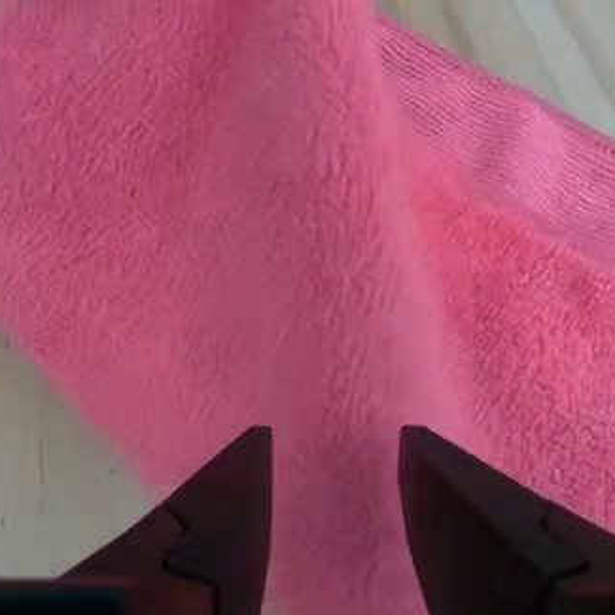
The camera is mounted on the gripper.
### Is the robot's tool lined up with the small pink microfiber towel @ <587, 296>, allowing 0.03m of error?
Nope.

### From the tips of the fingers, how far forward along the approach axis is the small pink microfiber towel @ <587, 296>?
6.2cm.

